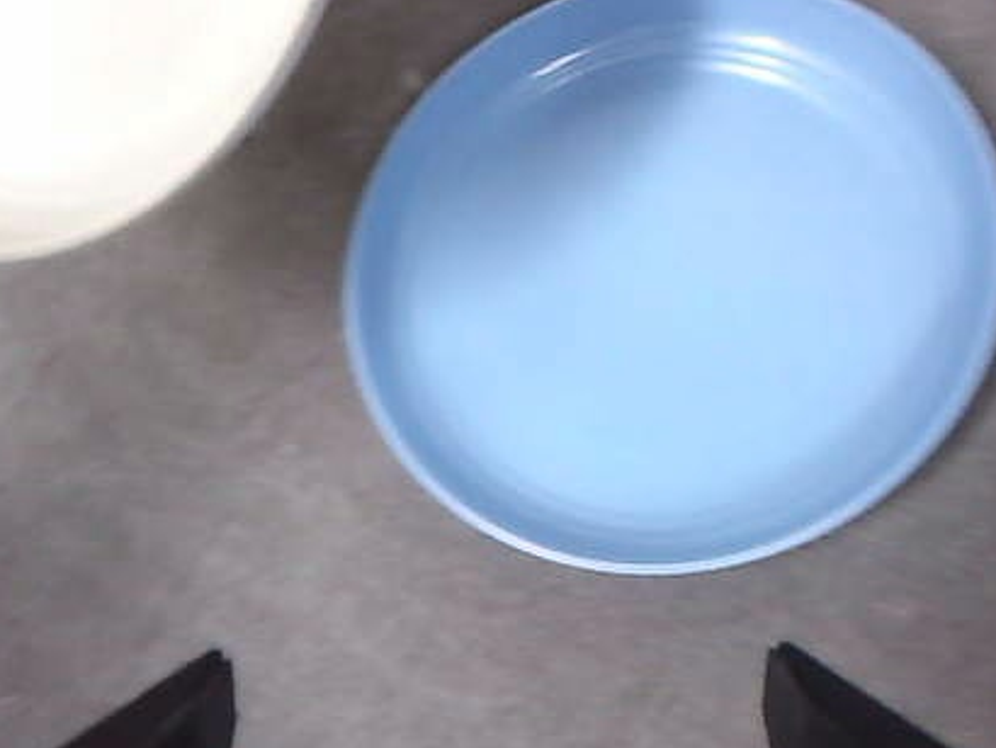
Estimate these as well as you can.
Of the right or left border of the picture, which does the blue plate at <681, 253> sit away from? left
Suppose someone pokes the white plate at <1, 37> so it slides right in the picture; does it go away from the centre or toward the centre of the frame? toward the centre
